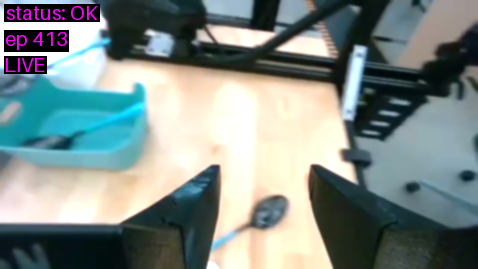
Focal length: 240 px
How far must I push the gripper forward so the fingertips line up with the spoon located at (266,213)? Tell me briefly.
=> 20.5 cm or so.
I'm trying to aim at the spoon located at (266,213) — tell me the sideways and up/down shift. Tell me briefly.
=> Shift 2.7 cm right and 17.6 cm down.
